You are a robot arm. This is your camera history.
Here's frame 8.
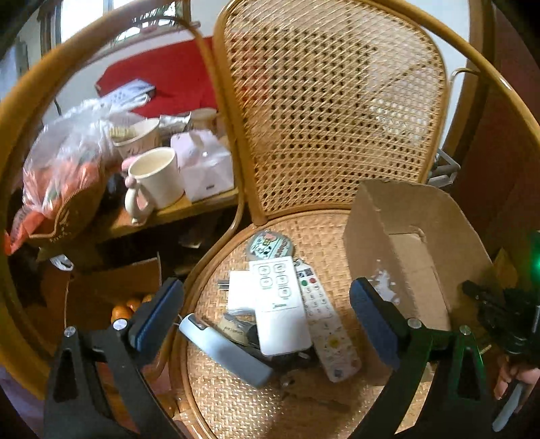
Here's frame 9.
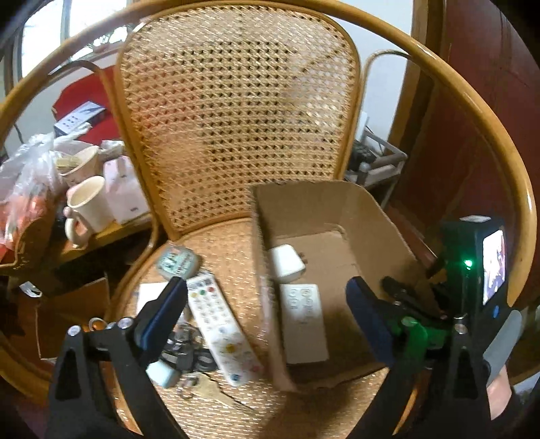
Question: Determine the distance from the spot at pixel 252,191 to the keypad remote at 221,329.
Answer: The keypad remote at 221,329 lies at a distance from the spot at pixel 252,191 of about 18.0 cm.

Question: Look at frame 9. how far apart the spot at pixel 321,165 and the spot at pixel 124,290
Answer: The actual distance between the spot at pixel 321,165 and the spot at pixel 124,290 is close to 38.9 cm.

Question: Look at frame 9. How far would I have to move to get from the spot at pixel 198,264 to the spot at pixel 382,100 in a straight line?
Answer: The straight-line distance between the spot at pixel 198,264 and the spot at pixel 382,100 is 96.7 cm.

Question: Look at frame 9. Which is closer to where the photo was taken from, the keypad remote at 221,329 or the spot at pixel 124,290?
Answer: When the keypad remote at 221,329 and the spot at pixel 124,290 are compared by distance to the camera, the closer is the keypad remote at 221,329.

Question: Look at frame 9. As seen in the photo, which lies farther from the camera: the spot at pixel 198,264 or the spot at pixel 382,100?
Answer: Of the pair the spot at pixel 198,264 and the spot at pixel 382,100, the one farther out is the spot at pixel 382,100.

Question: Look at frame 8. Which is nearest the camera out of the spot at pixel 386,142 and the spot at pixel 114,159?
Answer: Of the spot at pixel 386,142 and the spot at pixel 114,159, nearest the camera position is the spot at pixel 386,142.

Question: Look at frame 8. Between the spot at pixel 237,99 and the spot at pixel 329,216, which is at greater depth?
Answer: Depth comparison of the spot at pixel 237,99 and the spot at pixel 329,216: the farther is the spot at pixel 329,216.

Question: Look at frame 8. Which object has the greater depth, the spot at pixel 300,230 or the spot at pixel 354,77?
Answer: Depth comparison of the spot at pixel 300,230 and the spot at pixel 354,77: the farther is the spot at pixel 300,230.

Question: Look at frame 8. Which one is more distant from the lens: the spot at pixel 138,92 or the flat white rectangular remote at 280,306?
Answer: For the spot at pixel 138,92 versus the flat white rectangular remote at 280,306, the deeper object is the spot at pixel 138,92.

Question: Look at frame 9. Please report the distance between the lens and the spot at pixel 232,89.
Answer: The estimated depth of the spot at pixel 232,89 from the camera is 25.3 cm.

